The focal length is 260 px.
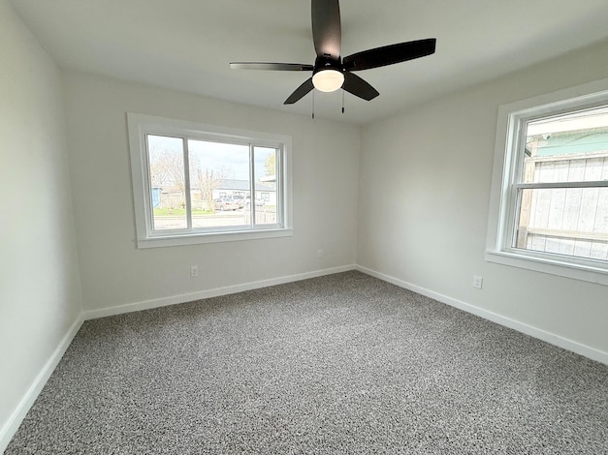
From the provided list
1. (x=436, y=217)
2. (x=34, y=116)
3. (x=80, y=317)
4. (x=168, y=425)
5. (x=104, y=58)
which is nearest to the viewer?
(x=168, y=425)

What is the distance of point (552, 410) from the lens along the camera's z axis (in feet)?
5.01

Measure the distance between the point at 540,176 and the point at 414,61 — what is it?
60.9 inches

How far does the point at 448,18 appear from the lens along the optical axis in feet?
5.36

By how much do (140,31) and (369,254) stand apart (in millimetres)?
3623

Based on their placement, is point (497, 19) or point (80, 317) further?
point (80, 317)

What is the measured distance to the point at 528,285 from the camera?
7.73 ft

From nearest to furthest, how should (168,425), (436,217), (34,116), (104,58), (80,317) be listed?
(168,425) < (34,116) < (104,58) < (80,317) < (436,217)

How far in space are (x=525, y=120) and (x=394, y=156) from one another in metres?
1.41

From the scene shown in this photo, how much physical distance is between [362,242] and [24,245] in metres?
3.74

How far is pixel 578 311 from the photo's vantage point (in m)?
2.08

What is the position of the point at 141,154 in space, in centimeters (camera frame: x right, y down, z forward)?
(-168, -75, 263)

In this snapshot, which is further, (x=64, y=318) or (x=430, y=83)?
(x=430, y=83)

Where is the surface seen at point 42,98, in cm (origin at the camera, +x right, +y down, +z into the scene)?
(-195, -96, 190)

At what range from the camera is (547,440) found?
1340 millimetres

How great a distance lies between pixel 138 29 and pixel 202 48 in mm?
414

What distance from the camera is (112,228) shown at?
2.59 metres

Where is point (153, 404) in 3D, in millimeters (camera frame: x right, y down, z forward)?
(-902, 1061, 1541)

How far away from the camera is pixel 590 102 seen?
203cm

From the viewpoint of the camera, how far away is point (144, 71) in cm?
230

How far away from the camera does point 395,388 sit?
5.55ft

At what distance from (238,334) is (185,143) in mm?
2143

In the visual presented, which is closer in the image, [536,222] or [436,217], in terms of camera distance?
[536,222]
